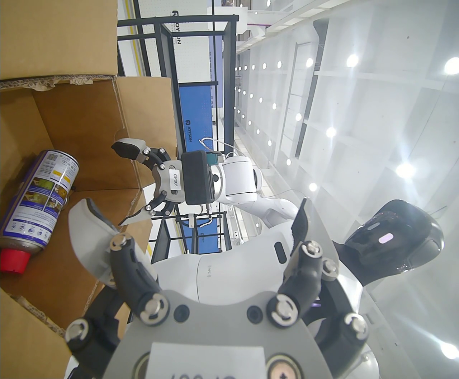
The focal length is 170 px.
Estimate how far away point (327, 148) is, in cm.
425.8
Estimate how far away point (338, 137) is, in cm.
392.7
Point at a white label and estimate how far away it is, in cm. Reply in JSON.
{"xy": [174, 174], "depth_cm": 28.9}
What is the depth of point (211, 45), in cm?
241.7
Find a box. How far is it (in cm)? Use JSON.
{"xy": [62, 98], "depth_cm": 28.4}
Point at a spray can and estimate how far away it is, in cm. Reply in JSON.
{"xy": [47, 196], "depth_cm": 24.1}
